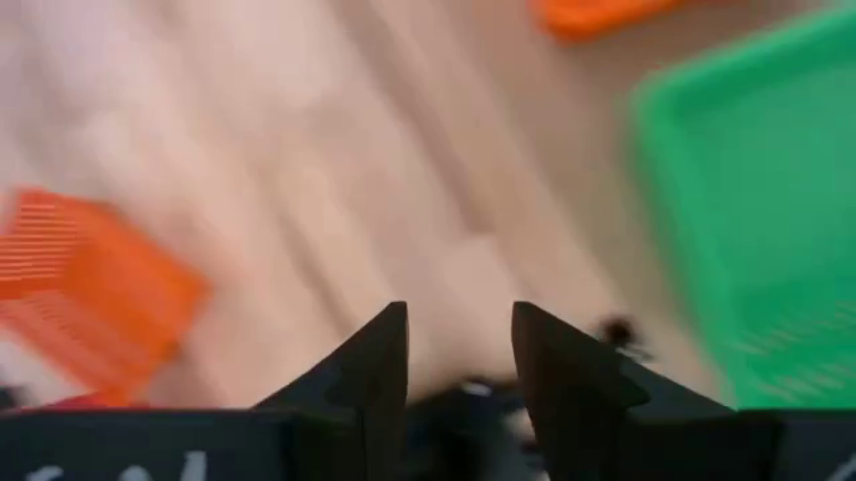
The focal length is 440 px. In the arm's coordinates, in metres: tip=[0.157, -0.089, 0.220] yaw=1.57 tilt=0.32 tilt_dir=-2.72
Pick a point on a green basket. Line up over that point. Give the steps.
Green basket: at (746, 114)
Going straight down, the gripper lands at: (479, 247)
Gap right in the picture ~ 0.190 m
Gap up in the picture ~ 0.097 m
Picture right, in the arm's axes = (cos(yaw), sin(yaw)) = (cos(1.57), sin(1.57)) = (0.001, 1.000)
Picture up, in the arm's axes = (-sin(yaw), cos(yaw)) = (-1.000, 0.001)
Move = gap right * picture right + gap up * picture up = 0.190 * (0.001, 1.000) + 0.097 * (-1.000, 0.001) = (-0.097, 0.190) m
New position = tip + move = (0.157, -0.089) + (-0.097, 0.190) = (0.060, 0.101) m
Length of the move = sqrt((-0.097)**2 + 0.190**2) = 0.213 m
Lined up to begin with (within 0.02 m)? 0.213 >= 0.02, so no
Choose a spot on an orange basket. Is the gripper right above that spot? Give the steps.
Orange basket: at (99, 298)
Going straight down, the gripper lands at: (479, 247)
Gap right in the picture ~ -0.332 m
Gap up in the picture ~ -0.048 m
Picture right, in the arm's axes = (cos(yaw), sin(yaw)) = (cos(1.57), sin(1.57)) = (0.001, 1.000)
Picture up, in the arm's axes = (-sin(yaw), cos(yaw)) = (-1.000, 0.001)
Move = gap right * picture right + gap up * picture up = -0.332 * (0.001, 1.000) + (-0.048) * (-1.000, 0.001) = (0.048, -0.332) m
New position = tip + move = (0.157, -0.089) + (0.048, -0.332) = (0.205, -0.421) m
Length of the move = sqrt(0.048**2 + (-0.332)**2) = 0.335 m
Lined up (within 0.02 m)? 0.335 >= 0.02, so no
